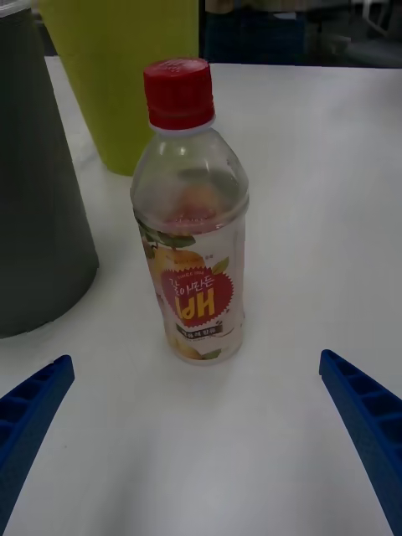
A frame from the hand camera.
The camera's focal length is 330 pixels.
Operator: Planning a pinch grasp: is the red-capped bottle at [190, 218] narrower than the 40 mm finger gap? Return a boolean.
Robot: false
Operator: The gray bin at [38, 192] — depth (mm)?
Robot: 235
Operator: Depth check: which is nearer the camera, the green bin at [126, 75] or the red-capped bottle at [190, 218]?
Robot: red-capped bottle
